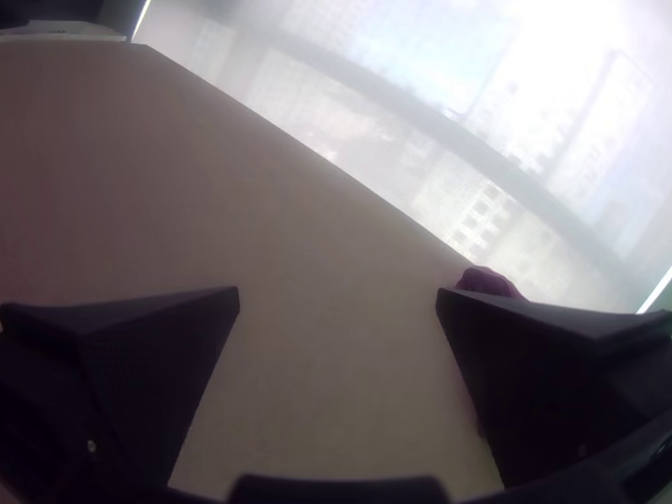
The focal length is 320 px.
depth at the point at [348, 100]	65.6 centimeters.
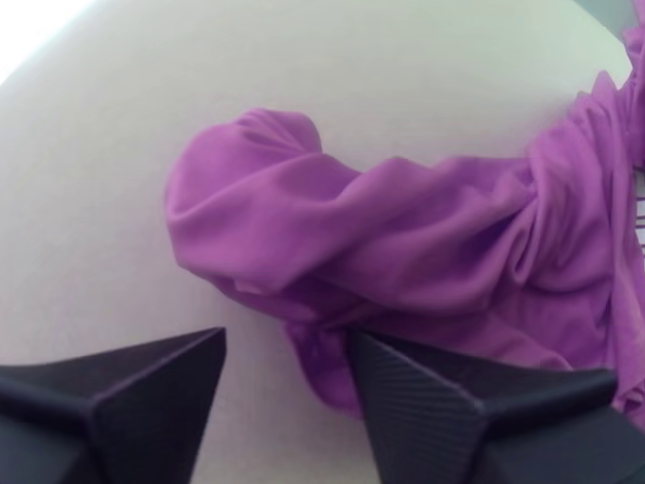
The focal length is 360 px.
depth at the point at [383, 92]	18.7 centimeters.
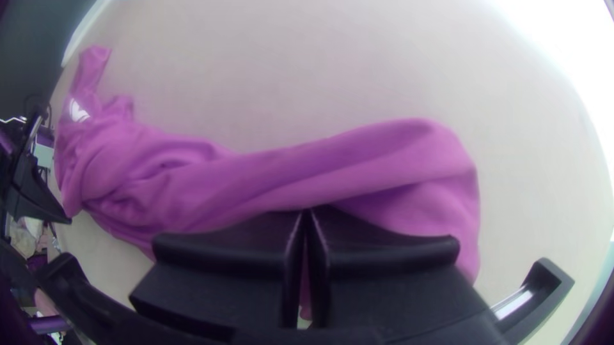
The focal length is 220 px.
depth at the point at [251, 124]	14.2 centimeters.
